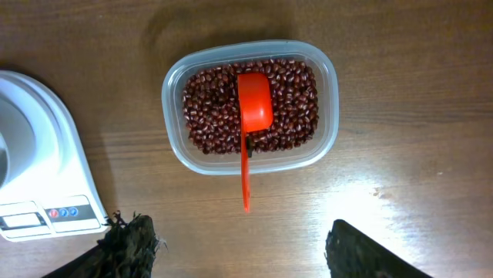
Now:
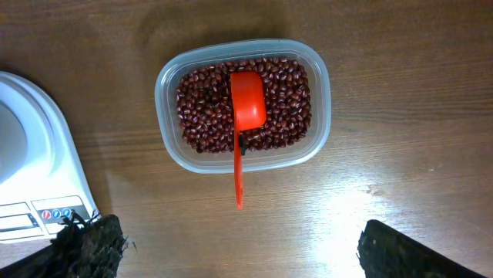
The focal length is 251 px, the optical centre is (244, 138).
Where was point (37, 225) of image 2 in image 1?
[44, 223]
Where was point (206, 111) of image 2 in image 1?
[212, 112]
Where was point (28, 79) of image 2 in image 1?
[36, 79]
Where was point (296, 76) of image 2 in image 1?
[304, 78]
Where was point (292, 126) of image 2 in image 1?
[299, 128]
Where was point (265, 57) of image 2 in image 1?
[272, 58]
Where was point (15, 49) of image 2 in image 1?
[24, 49]
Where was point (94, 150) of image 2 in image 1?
[100, 150]
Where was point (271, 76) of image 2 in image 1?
[278, 77]
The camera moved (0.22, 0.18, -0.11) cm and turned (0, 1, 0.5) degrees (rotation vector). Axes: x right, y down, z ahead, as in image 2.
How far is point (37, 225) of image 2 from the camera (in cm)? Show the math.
Same point in image 1: (44, 223)
Lens distortion: small
Without the rotation = (44, 223) rotated by (0, -1, -0.5) degrees = (38, 226)
Disparity in x = 38 - 37 = 1 px, too small to triangulate
Estimated depth ≈ 33.4 cm
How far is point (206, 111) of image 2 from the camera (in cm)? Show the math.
Same point in image 1: (212, 112)
Lens distortion: small
Without the rotation = (212, 112) rotated by (0, -1, -0.5) degrees = (207, 112)
Disparity in x = 207 - 206 = 1 px, too small to triangulate
Estimated depth ≈ 25.1 cm
